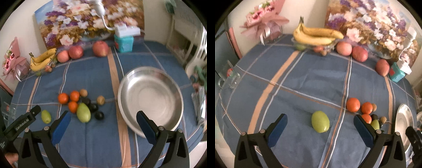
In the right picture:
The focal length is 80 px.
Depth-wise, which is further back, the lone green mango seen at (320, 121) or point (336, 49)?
Point (336, 49)
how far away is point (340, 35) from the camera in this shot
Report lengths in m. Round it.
Around 0.24m
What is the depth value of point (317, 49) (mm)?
Around 278mm
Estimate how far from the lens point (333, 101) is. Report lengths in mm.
Around 205mm
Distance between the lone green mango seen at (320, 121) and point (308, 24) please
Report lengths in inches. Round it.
Around 19in
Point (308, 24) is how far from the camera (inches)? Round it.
Around 13in
